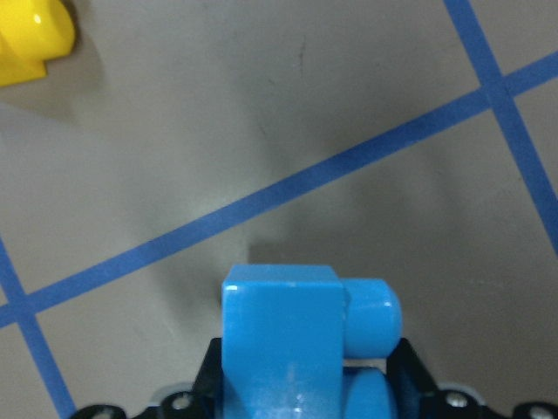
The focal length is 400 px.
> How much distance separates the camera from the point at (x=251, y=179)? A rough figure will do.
Roughly 185 millimeters.
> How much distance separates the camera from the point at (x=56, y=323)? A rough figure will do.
Roughly 193 millimeters.
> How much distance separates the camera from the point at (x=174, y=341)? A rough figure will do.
Roughly 190 millimeters.
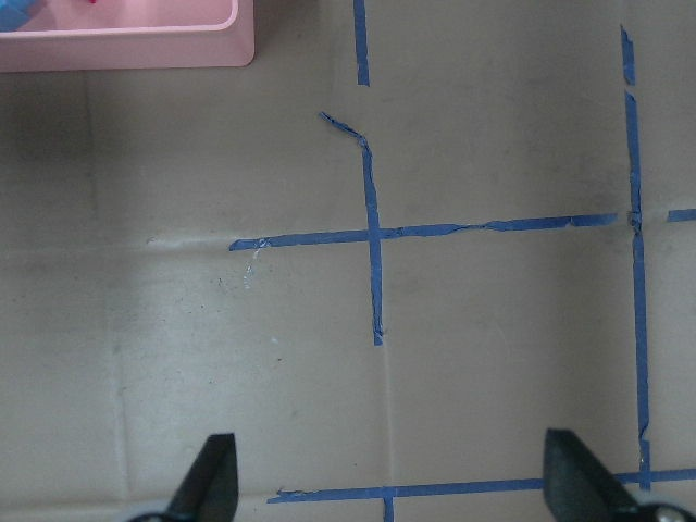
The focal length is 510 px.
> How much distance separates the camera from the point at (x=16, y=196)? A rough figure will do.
Roughly 466 millimeters.
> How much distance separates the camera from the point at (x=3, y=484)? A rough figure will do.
Roughly 478 millimeters.
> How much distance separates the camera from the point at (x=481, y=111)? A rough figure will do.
Roughly 454 millimeters.
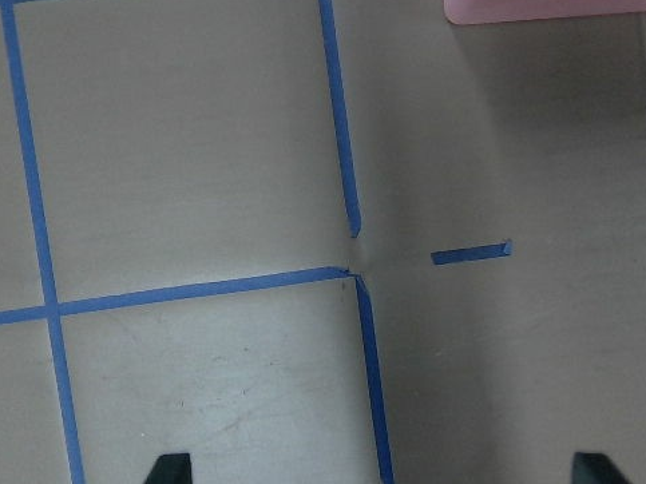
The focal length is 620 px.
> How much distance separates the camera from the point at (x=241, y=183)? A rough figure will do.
Roughly 480 millimeters.
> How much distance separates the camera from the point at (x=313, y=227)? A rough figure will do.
Roughly 480 millimeters.
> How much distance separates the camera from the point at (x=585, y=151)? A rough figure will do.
Roughly 474 millimeters.
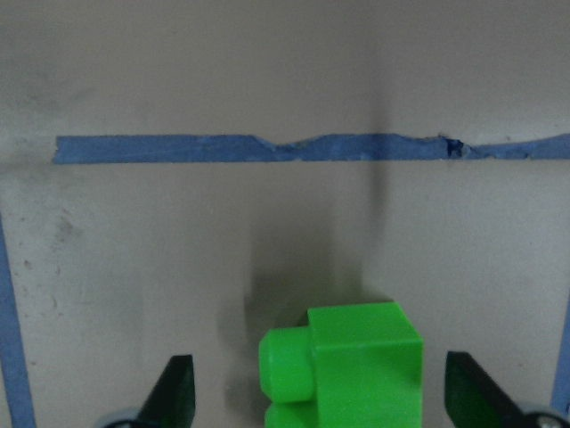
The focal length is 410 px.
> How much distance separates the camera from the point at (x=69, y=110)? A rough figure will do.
Roughly 149 millimeters.
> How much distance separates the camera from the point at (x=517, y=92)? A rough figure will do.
Roughly 157 millimeters.
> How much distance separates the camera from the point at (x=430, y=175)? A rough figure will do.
Roughly 162 millimeters.
